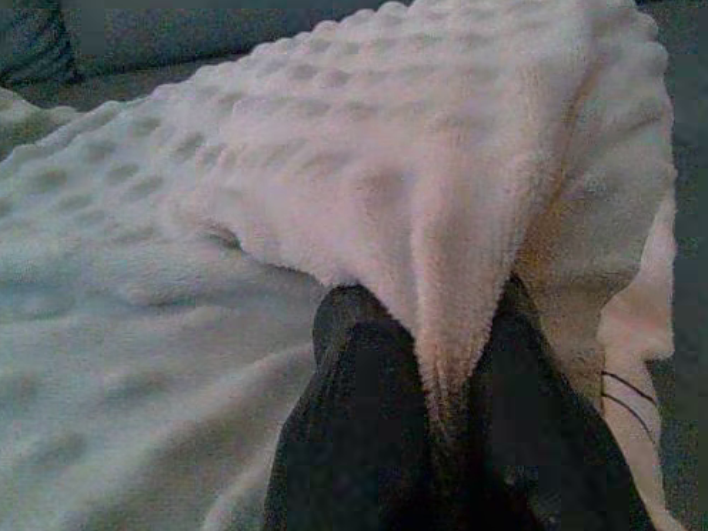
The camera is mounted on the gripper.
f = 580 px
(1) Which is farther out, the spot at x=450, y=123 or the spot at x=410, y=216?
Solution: The spot at x=450, y=123
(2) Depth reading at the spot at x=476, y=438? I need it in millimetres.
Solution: 63 mm
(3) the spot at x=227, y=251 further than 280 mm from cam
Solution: No
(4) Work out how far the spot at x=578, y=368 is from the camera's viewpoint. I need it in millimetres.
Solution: 101 mm
